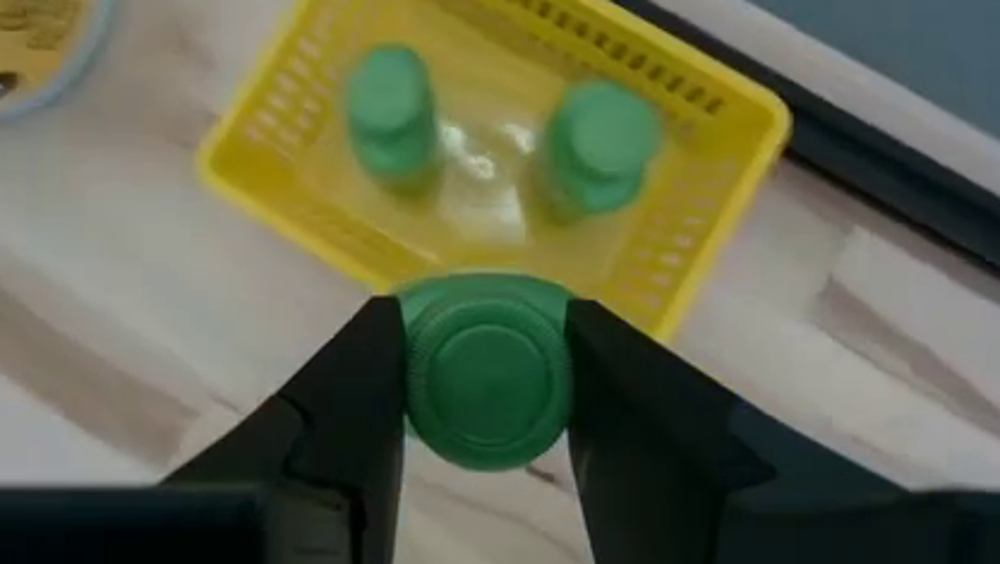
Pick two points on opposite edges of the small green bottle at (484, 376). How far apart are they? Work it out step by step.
Actual span ≈ 2.4 cm
Opposite edges: (484, 274), (484, 471)
Apparent span = 471 − 274 = 197 px
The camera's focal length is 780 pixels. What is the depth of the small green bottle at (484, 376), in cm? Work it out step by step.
Distance from the camera = focal length × actual span ÷ apparent span = 780 × 2.4 ÷ 197 = 9.5 cm
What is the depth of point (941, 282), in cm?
27.9
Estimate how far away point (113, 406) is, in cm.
29.7
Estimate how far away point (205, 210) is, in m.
0.302
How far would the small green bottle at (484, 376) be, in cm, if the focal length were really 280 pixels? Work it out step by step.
Distance from the camera = focal length × actual span ÷ apparent span = 280 × 2.4 ÷ 197 = 3.4 cm
